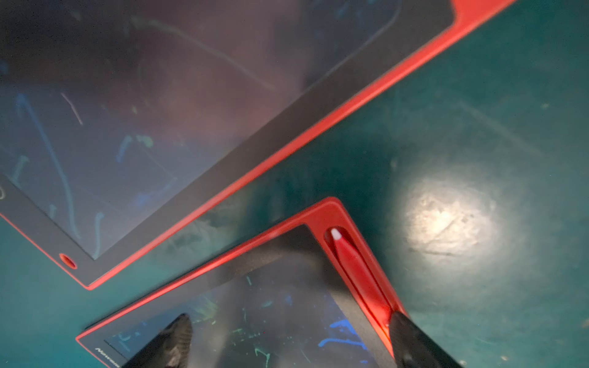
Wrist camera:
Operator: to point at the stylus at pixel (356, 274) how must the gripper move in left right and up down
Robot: 28 millimeters to the right, 22 millimeters up
